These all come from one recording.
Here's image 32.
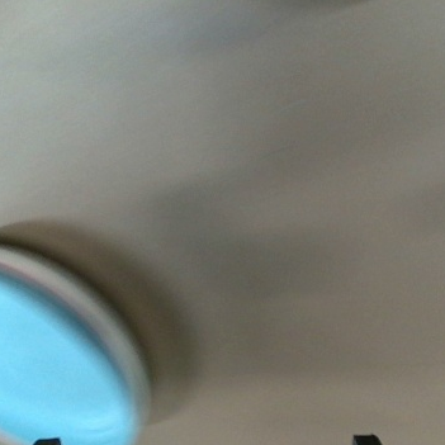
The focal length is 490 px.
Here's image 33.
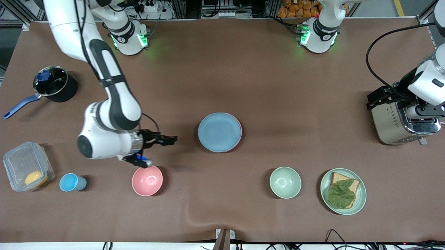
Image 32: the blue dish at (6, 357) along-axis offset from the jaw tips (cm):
21
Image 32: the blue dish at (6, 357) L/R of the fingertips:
left
